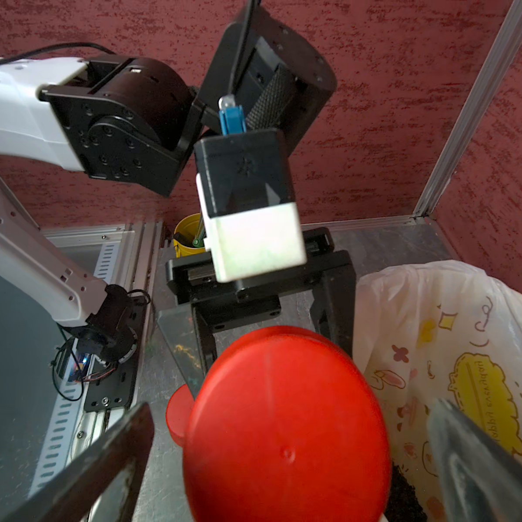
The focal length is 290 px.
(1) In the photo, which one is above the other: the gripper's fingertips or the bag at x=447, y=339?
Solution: the bag at x=447, y=339
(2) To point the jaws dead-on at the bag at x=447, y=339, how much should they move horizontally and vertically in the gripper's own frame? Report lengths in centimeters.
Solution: 17.8 right; 13.9 down
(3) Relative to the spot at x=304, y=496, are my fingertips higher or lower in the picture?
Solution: higher
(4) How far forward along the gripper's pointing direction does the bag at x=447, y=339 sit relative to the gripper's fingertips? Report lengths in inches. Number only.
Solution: 7.7
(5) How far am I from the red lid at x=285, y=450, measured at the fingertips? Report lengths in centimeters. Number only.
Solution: 1.1
